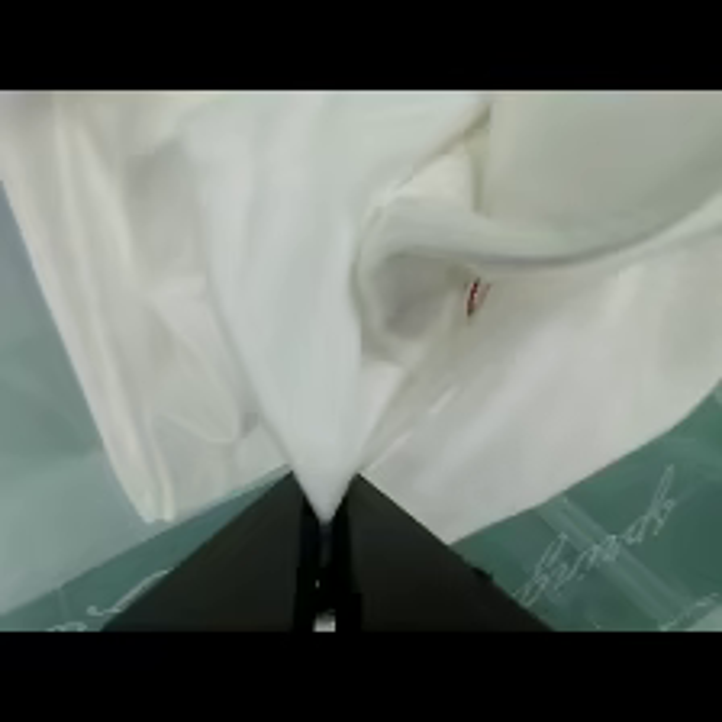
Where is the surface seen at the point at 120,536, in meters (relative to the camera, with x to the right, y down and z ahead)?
(-0.066, 0.050, 0.236)

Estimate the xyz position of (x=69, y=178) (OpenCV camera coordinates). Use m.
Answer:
(-0.061, -0.045, 0.178)

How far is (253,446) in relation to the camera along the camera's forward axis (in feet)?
0.78

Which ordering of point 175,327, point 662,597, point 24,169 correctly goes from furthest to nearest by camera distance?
1. point 662,597
2. point 175,327
3. point 24,169

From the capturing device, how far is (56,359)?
7.84 inches

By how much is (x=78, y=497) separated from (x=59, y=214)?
0.09 metres

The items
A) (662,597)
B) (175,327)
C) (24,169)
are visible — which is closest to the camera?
(24,169)

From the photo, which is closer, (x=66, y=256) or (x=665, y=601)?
(x=66, y=256)

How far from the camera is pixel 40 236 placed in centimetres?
18.0

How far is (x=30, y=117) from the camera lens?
0.552 feet

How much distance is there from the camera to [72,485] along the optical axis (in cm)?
22.0

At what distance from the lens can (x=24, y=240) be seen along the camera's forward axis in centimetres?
17.9

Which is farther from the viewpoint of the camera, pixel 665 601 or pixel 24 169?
pixel 665 601

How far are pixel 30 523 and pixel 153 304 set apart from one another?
7.5cm

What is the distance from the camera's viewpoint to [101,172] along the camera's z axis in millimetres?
181

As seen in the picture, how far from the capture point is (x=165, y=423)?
218mm

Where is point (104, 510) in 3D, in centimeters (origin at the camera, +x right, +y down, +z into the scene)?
(-6.9, 4.1, 22.9)

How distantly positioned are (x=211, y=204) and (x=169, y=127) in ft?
0.07

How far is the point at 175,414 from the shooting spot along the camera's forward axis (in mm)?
217

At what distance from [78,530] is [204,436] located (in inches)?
1.85

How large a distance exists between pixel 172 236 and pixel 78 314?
0.03 metres

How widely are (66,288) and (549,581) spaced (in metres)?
0.27
